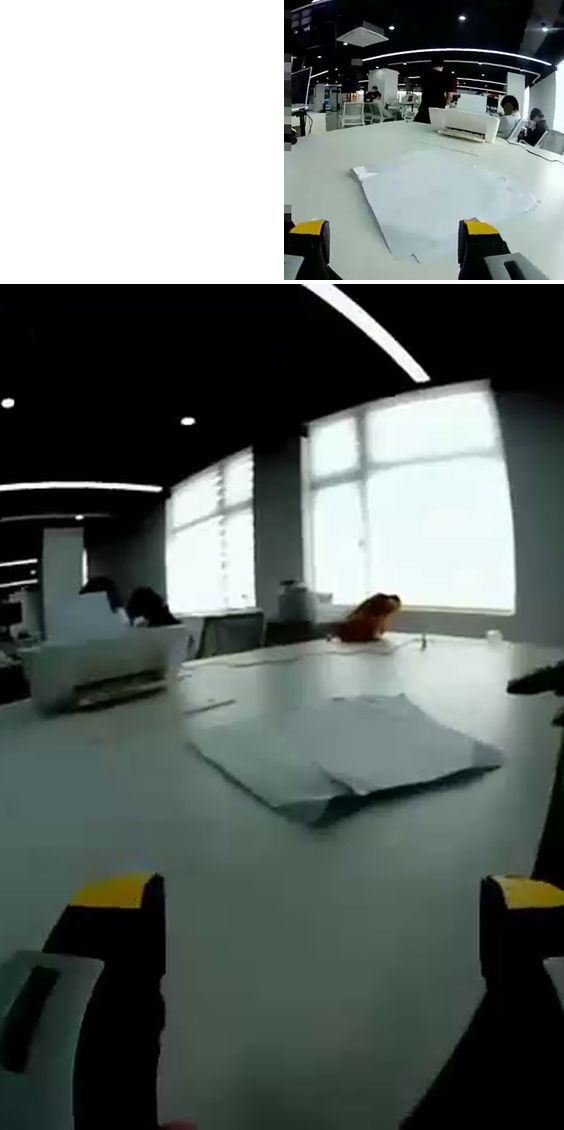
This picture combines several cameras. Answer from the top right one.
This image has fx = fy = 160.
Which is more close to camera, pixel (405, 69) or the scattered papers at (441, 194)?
the scattered papers at (441, 194)
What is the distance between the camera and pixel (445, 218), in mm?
approximately 217 millimetres
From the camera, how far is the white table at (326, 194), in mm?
approximately 231 millimetres
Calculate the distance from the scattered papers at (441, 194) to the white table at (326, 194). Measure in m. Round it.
approximately 0.22 metres
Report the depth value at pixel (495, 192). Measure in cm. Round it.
approximately 31 centimetres
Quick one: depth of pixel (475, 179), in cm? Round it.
approximately 37 centimetres
